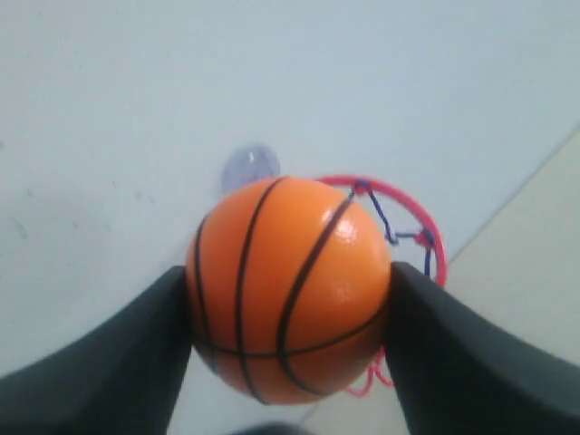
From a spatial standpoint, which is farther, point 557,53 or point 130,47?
point 557,53

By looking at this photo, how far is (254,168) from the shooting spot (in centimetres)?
25.2

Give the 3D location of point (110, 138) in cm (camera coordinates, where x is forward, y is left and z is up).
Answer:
(20.4, 8.1, 2.7)

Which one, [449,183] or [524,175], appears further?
[524,175]

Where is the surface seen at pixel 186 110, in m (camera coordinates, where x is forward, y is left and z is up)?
(0.219, 0.050, 0.043)

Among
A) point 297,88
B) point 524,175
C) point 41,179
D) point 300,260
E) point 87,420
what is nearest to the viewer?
point 87,420

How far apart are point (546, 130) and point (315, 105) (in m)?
0.33

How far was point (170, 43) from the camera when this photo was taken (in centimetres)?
20.3

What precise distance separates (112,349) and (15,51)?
142mm

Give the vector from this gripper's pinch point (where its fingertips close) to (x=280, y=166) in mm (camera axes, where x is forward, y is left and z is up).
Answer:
(142, 6, 50)

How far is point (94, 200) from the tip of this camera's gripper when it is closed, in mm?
132

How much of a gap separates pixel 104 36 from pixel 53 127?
4.4cm

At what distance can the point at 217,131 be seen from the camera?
23.2 cm

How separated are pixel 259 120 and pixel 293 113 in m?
0.02

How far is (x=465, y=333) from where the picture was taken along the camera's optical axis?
88 millimetres

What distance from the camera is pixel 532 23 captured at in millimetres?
363

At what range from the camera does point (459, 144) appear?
0.37 m

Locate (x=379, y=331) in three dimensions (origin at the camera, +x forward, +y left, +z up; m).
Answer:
(0.117, -0.024, -0.035)

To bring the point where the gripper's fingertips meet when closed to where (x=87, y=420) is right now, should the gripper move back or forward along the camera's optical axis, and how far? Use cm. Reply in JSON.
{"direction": "back", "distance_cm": 5.1}

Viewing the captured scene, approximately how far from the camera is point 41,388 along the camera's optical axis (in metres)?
0.07

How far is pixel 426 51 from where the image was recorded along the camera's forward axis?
0.30 m

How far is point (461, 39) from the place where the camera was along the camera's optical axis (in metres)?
0.32

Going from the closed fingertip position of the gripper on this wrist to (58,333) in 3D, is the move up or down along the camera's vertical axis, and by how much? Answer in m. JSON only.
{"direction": "down", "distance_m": 0.035}

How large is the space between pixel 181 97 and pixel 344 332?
16.5 cm

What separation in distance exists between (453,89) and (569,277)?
21.9 cm

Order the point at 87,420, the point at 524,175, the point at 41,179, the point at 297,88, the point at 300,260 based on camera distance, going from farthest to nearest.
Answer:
1. the point at 524,175
2. the point at 297,88
3. the point at 41,179
4. the point at 300,260
5. the point at 87,420
